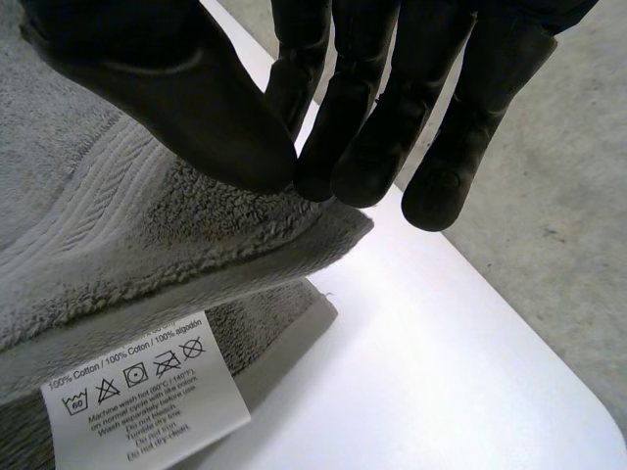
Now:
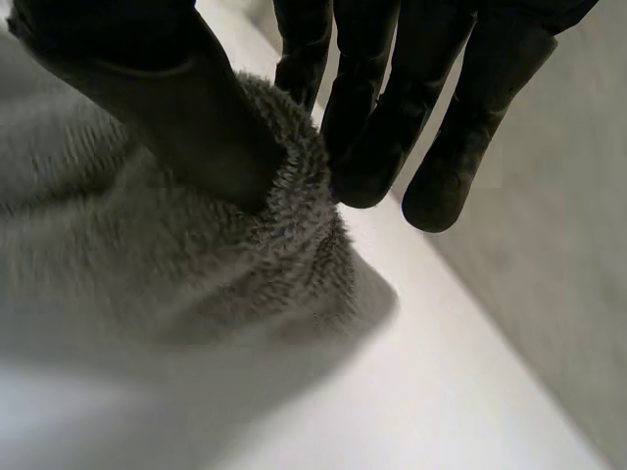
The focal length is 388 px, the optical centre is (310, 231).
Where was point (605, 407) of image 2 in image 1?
[537, 285]
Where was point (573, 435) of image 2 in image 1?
[506, 315]
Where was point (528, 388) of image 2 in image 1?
[460, 277]
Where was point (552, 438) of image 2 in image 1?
[481, 319]
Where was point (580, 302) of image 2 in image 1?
[508, 184]
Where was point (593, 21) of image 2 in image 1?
out of view
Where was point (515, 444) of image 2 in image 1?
[436, 325]
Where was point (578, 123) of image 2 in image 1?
out of view
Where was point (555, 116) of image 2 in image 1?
out of view
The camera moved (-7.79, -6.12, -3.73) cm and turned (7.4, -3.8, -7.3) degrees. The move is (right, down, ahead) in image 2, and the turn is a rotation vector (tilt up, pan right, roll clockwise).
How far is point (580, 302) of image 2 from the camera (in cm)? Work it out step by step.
In image 1: (508, 184)
Lens distortion: small
Corrected for the turn = (508, 184) rotated by (-7.4, 3.8, 7.3) degrees = (542, 261)
Shift in y = 261 - 302 = -41 px
Pixels from centre = 261 - 231 = 30 px
Depth = (focal length * move down - pixels from centre * move ahead) / shift = (388 * (-6.12) - 30 * (-3.73)) / (-41) = (-2374.56 - (-111.9)) / (-41) = -2262.66 / (-41) = 55.2 cm
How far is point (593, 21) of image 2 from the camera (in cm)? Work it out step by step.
In image 1: out of view, so can't triangulate
Estimated depth ~ 52.9 cm
